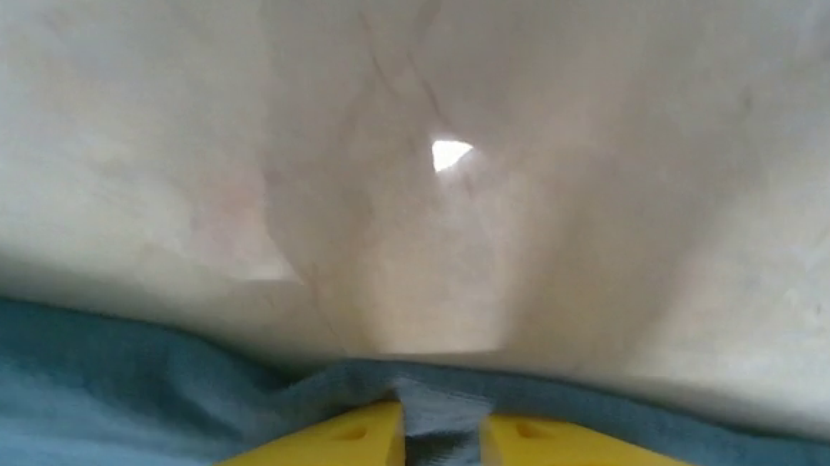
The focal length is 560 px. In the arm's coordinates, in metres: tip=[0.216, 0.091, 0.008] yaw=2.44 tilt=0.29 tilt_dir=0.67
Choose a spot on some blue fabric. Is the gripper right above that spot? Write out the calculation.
Blue fabric: pixel (106, 408)
Where the gripper would land: (443, 429)
Offset right in the image: about -0.047 m
Offset up in the image: about 0.018 m
Image right, in the arm's axes = (cos(yaw), sin(yaw)) = (cos(2.44), sin(2.44)) = (-0.764, 0.645)
Image up, in the arm's axes = (-sin(yaw), cos(yaw)) = (-0.645, -0.764)
Move = offset right * image right + offset up * image up = -0.047 * (-0.764, 0.645) + 0.018 * (-0.645, -0.764) = (0.024, -0.044) m
Goal = tip + move = (0.216, 0.091) + (0.024, -0.044) = (0.240, 0.047) m
Length of the move = sqrt(0.024^2 + (-0.044)^2) = 0.050 m
Lined up (within 0.02 m)? 0.050 >= 0.02, so no
